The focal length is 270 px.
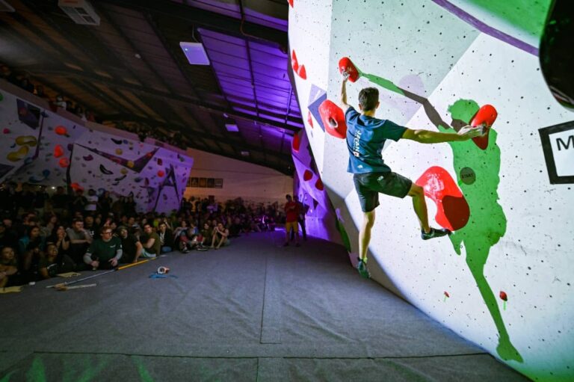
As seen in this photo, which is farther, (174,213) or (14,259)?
(174,213)

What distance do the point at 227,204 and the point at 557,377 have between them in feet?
50.8

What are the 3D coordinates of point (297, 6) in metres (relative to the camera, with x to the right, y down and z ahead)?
(0.11, -1.88, 2.78)

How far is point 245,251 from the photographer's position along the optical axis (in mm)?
7133

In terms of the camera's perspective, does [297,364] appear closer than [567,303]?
No

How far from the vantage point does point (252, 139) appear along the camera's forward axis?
13.6 meters

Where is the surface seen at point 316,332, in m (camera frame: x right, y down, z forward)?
(0.27, 1.30, 2.51)

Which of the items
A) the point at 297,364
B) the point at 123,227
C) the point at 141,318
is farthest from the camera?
the point at 123,227

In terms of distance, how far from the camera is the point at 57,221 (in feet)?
17.6

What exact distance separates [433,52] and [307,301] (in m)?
2.82

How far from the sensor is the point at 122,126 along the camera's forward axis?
11047 mm

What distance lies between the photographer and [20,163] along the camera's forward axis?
6812 mm

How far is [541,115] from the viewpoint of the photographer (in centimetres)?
146

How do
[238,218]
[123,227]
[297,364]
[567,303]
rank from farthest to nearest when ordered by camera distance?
1. [238,218]
2. [123,227]
3. [297,364]
4. [567,303]

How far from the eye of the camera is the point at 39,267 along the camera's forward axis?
4.01m

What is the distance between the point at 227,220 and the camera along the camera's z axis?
11.0 m

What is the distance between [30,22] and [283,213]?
47.3 ft

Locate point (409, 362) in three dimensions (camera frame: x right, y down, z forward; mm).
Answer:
(901, 1268, 2016)

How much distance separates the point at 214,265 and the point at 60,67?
8.39m

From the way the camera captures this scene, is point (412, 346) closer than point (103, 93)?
Yes

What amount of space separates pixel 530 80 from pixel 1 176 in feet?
31.2

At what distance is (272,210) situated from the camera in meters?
17.6

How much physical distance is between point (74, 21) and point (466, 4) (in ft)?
24.0
